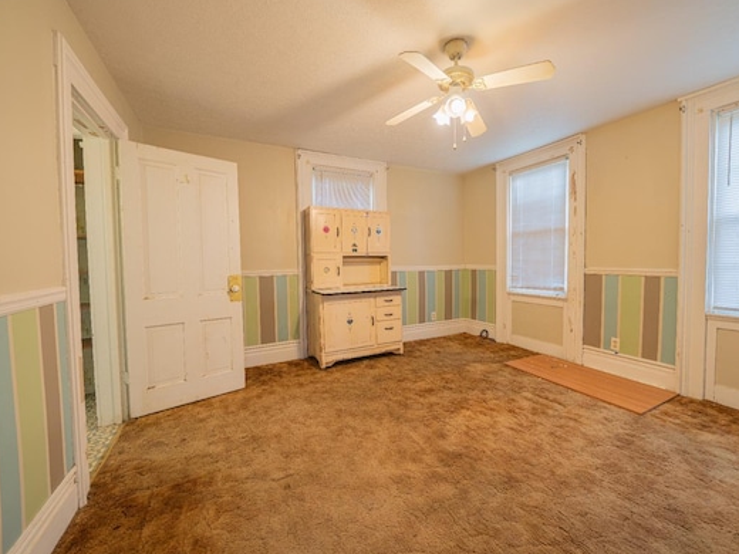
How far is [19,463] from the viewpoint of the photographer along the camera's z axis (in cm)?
123

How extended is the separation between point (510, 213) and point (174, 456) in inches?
167

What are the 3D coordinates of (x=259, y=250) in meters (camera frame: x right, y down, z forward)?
(-1.23, -0.30, 3.66)

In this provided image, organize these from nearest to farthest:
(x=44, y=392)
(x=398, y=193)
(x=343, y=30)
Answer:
(x=44, y=392), (x=343, y=30), (x=398, y=193)

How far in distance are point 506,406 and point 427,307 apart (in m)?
2.28

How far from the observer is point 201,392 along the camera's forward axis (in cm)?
275

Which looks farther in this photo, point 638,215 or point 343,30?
point 638,215

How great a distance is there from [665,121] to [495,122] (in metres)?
1.42

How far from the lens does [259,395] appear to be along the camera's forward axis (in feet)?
9.24

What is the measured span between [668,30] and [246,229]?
3.77 metres

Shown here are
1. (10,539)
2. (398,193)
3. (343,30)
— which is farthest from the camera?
(398,193)

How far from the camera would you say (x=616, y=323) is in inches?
114

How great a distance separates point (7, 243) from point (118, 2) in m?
1.38

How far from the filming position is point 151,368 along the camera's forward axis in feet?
8.33

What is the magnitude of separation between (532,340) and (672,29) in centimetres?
313

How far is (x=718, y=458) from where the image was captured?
163 centimetres

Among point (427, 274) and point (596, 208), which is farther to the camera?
point (427, 274)

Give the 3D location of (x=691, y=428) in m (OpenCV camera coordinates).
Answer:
(2.24, 1.05, 1.95)

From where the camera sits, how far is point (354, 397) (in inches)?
106

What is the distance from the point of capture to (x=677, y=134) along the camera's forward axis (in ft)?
7.87

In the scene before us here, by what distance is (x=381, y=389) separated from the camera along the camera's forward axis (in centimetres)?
282

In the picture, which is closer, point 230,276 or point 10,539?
point 10,539

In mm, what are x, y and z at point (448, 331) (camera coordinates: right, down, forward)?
(1274, 858, 4717)
